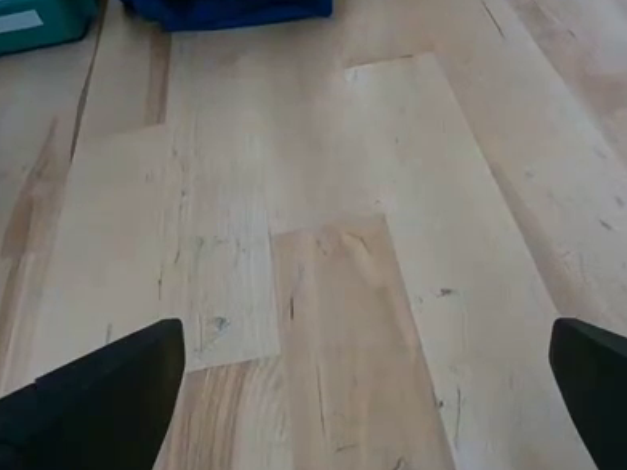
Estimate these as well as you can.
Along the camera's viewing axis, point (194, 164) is 22.6 centimetres out.
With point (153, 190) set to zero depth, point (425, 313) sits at -5.4 centimetres.
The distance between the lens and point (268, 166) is 21.8 centimetres.
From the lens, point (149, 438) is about 9.1 centimetres away.
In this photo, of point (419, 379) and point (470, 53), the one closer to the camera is point (419, 379).
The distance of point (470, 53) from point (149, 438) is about 22.0 centimetres.
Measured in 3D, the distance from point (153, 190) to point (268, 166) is 5.0 centimetres.
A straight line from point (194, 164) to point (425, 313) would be 12.0 centimetres long.
